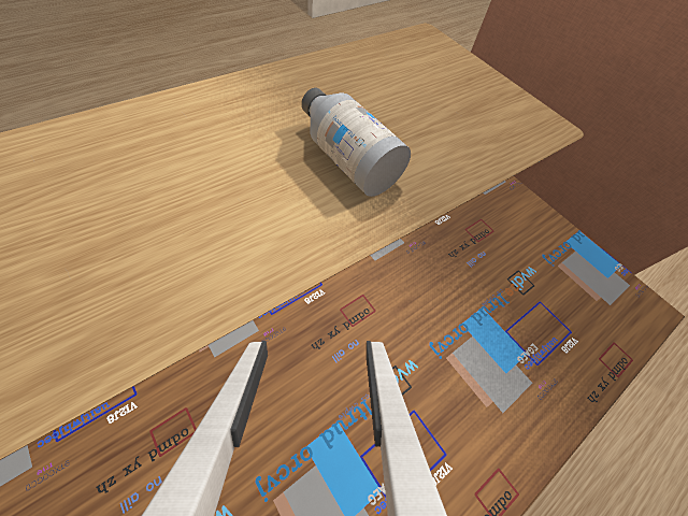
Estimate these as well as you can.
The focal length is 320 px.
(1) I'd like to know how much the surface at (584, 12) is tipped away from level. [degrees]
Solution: Approximately 90°
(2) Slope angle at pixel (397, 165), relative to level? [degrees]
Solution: Approximately 90°
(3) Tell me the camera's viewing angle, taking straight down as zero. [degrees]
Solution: Approximately 31°
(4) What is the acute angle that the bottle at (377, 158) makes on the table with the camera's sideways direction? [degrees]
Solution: Approximately 53°
